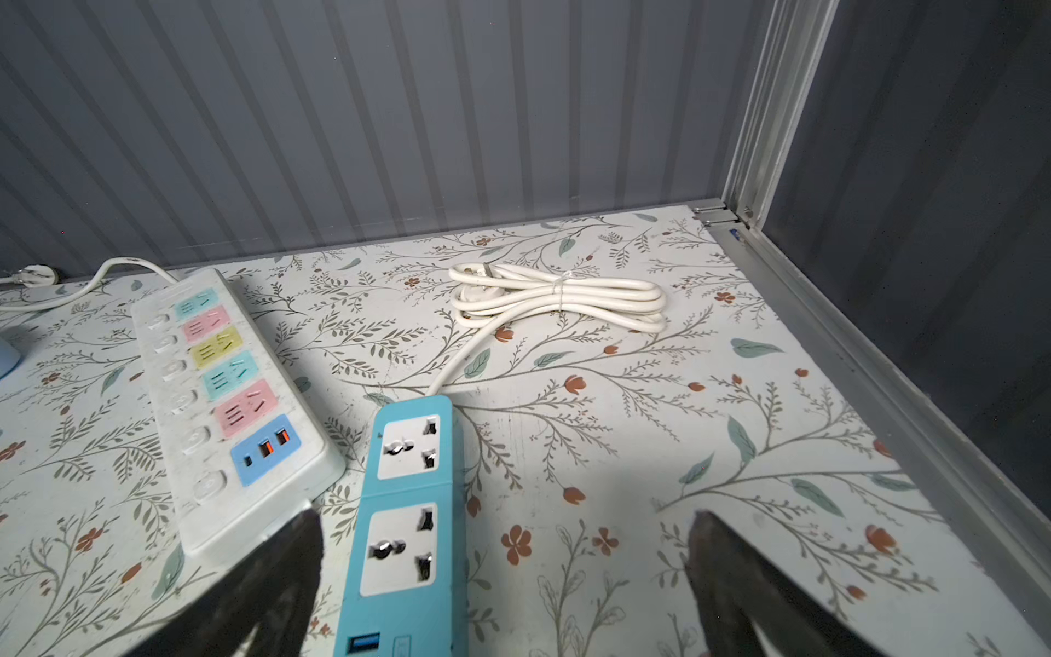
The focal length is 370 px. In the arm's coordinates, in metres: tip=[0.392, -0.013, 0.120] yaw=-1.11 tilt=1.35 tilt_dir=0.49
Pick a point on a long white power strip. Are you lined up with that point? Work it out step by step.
Long white power strip: pixel (253, 459)
Going straight down, the gripper lands at: (527, 644)
Gap right in the image ≈ -0.155 m
Gap up in the image ≈ 0.078 m
Image right, in the arm's axes = (cos(yaw), sin(yaw)) = (cos(-1.11), sin(-1.11)) = (0.445, -0.896)
Image up, in the arm's axes = (-sin(yaw), cos(yaw)) = (0.896, 0.445)
Move = gap right · image right + gap up · image up = -0.155 · (0.445, -0.896) + 0.078 · (0.896, 0.445) = (0.001, 0.174) m
New position = tip + move = (0.392, -0.013) + (0.001, 0.174) = (0.393, 0.161) m
Length of the move = √(0.001² + 0.174²) = 0.174 m
Lined up (within 0.02 m)? 0.174 ≥ 0.02, so no
